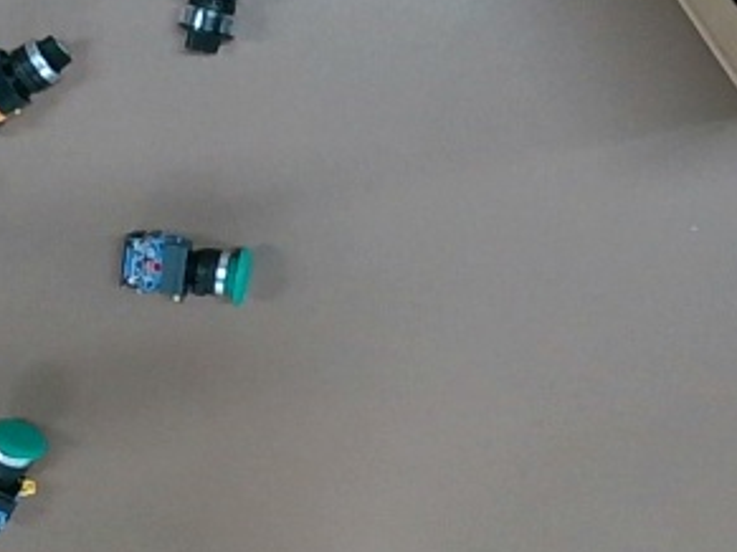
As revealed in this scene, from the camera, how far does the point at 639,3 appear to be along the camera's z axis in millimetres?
614

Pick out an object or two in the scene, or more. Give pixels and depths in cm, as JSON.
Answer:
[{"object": "green-capped buttons", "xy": [178, 269], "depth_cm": 60.3}]

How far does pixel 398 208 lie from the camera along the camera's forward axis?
63.4cm

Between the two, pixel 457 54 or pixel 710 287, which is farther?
pixel 710 287

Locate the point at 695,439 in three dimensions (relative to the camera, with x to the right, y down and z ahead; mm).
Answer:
(223, 112, 687)

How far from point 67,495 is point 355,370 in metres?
0.219

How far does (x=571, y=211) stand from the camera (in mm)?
643

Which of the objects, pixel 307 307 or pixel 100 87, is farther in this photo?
pixel 307 307

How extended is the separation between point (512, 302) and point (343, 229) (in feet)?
0.403

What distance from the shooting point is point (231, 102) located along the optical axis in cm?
61.0

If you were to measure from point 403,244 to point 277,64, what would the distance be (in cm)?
14.0

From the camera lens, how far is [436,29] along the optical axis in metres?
0.609

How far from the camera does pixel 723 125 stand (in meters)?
0.636

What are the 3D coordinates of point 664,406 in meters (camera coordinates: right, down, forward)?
(0.200, 0.089, 0.680)

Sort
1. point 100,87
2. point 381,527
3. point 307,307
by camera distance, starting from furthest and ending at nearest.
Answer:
point 381,527 → point 307,307 → point 100,87

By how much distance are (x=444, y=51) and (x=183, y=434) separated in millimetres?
305

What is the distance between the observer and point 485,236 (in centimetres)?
64.2

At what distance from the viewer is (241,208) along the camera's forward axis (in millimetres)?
627
